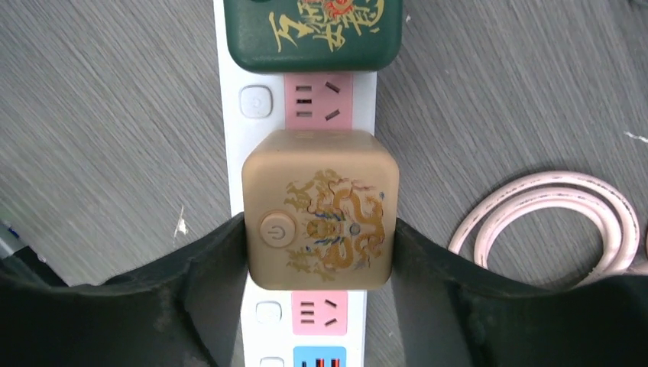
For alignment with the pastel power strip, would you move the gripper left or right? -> left
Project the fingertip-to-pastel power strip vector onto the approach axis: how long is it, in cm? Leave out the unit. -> 5.6
